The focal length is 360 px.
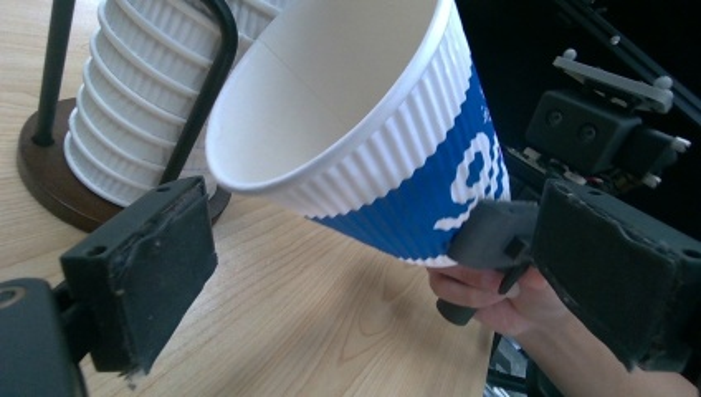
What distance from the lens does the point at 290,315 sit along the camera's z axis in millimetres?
208

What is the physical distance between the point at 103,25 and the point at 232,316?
0.466 ft

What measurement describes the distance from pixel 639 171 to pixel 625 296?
0.157 metres

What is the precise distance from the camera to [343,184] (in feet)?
0.263

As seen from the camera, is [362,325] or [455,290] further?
[362,325]

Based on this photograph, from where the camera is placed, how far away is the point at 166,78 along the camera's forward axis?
13.9 cm

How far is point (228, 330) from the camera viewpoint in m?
0.179

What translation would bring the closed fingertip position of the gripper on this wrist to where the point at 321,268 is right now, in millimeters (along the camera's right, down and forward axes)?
(-30, 43, 139)

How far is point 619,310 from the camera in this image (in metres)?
0.064

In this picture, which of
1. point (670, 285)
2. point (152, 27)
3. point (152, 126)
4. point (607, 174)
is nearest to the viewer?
point (670, 285)

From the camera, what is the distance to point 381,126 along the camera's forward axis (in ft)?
0.234

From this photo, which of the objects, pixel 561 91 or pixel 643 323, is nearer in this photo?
pixel 643 323

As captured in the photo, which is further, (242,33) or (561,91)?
(561,91)

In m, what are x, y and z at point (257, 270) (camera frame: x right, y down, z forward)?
(-0.055, 0.044, 0.216)

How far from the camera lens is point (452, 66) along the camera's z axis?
78 mm

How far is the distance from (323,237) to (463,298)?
11.4cm

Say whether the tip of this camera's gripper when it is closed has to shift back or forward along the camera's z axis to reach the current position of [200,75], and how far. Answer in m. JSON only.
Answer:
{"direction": "forward", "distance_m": 0.028}

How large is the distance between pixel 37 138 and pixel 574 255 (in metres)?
0.224

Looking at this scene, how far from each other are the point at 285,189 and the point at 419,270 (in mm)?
270

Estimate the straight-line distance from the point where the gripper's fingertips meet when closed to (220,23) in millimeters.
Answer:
87

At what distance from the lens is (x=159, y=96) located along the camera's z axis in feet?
0.476

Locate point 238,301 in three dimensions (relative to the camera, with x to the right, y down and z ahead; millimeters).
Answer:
(-59, 56, 193)

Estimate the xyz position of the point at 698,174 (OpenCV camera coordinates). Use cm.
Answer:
(47.5, -3.2, 48.3)

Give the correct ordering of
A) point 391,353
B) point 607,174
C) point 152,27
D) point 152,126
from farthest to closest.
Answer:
point 391,353 > point 607,174 > point 152,126 > point 152,27

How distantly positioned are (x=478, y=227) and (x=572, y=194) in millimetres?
37

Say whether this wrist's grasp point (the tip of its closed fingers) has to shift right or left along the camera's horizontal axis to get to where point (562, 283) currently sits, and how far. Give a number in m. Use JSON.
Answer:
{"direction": "right", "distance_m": 0.036}

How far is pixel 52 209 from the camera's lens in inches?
6.45
